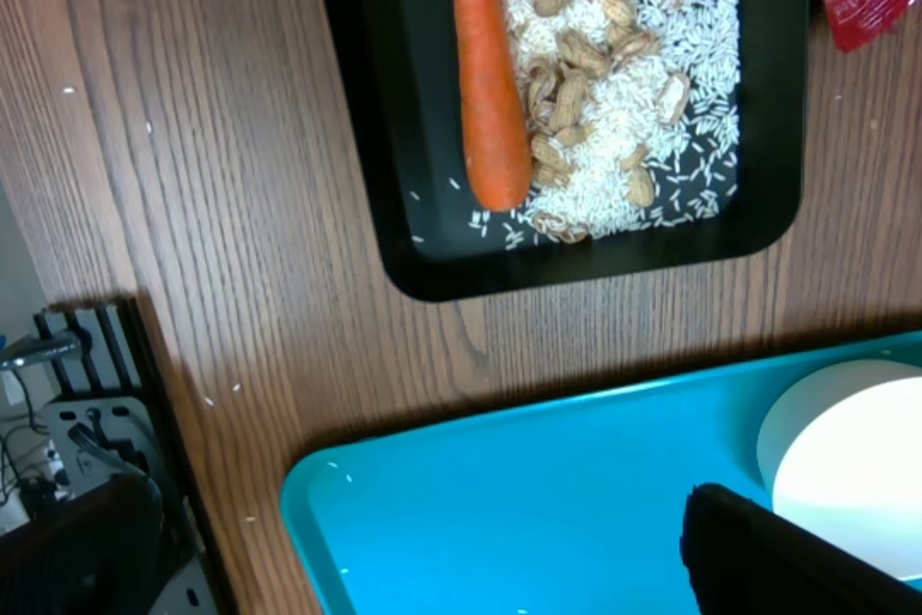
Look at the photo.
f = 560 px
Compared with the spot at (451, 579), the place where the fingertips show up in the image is higher.
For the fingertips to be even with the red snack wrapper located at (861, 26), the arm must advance 17.8 centimeters.
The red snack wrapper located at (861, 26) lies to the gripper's right.
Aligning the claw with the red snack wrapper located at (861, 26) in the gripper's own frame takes 17.7 centimeters right and 7.7 centimeters up.
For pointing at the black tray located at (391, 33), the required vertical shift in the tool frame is up.
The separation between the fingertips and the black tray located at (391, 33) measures 23.7 centimeters.
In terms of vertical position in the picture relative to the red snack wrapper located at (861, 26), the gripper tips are further down.
